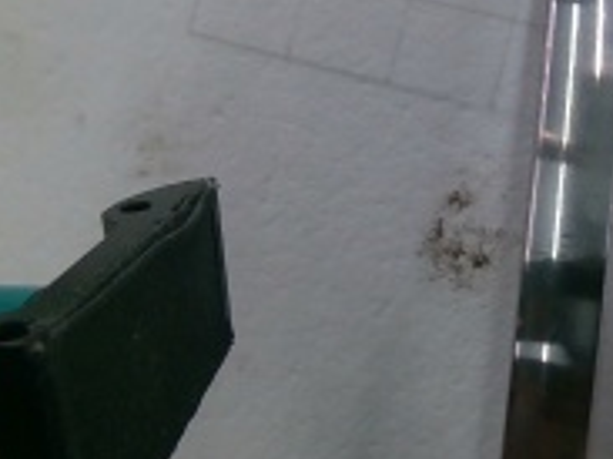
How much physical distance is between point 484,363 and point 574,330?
0.021 metres

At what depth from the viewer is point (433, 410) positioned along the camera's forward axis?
0.522 feet

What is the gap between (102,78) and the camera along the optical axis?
17.9 cm

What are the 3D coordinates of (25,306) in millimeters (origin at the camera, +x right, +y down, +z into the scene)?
(-26, 7, 77)

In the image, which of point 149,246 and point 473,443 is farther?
point 473,443

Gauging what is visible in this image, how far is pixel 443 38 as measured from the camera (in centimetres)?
15.5

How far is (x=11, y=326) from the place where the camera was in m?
0.073

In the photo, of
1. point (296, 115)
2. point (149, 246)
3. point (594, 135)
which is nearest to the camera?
point (149, 246)

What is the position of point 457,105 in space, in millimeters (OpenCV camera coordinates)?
(33, -27, 155)

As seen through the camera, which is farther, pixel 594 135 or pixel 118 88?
pixel 118 88

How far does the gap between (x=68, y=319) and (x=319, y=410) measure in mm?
102

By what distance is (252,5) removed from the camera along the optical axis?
16.7 cm

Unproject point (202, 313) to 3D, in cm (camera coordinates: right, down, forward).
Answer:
(-1.3, 1.1, 10.1)

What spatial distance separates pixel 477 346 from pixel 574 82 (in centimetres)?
6.1

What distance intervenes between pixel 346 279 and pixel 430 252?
0.064ft

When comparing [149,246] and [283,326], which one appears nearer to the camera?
[149,246]

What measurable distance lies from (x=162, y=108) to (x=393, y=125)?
5.4 centimetres

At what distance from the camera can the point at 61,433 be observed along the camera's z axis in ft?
0.235

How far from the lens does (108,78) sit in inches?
7.02

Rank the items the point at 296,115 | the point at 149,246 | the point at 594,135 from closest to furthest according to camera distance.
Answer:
the point at 149,246
the point at 594,135
the point at 296,115

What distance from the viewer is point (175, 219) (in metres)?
0.095

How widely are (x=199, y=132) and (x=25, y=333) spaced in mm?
105

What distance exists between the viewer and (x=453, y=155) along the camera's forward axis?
0.510 feet
